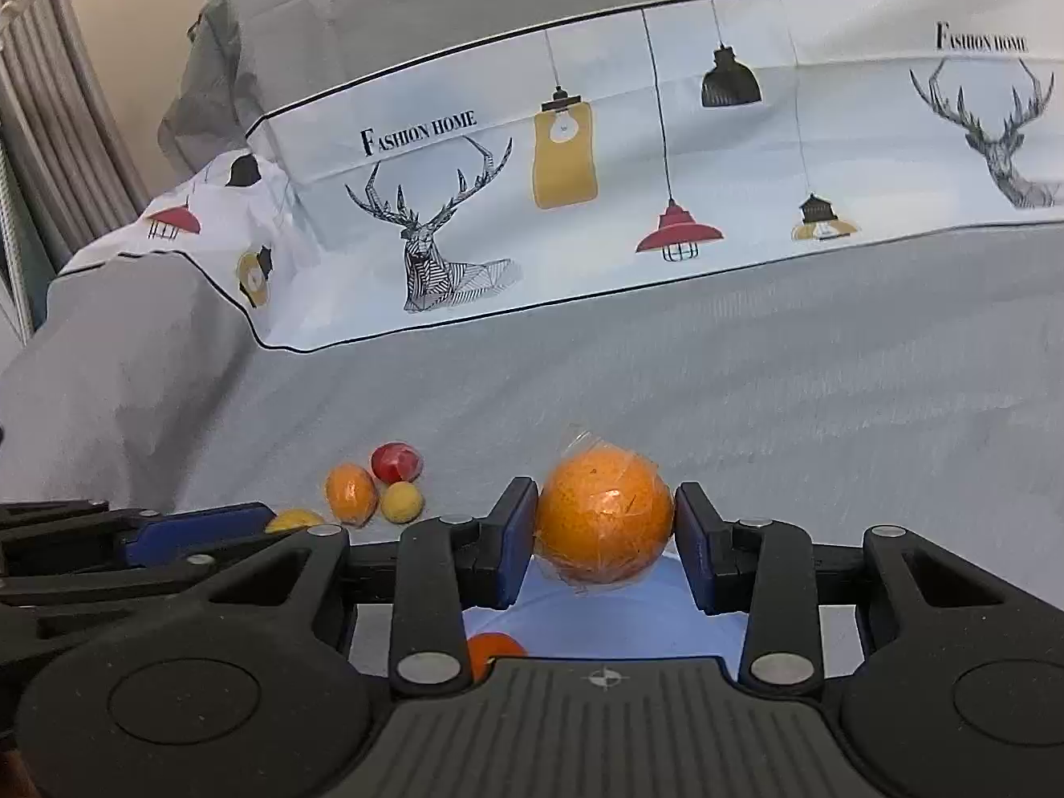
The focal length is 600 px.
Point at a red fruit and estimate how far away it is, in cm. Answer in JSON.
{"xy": [395, 462], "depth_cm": 38.2}
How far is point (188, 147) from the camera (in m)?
0.680
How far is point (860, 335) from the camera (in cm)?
40.6
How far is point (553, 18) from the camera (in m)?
0.525
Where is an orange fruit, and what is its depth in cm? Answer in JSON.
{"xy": [605, 512], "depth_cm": 12.8}
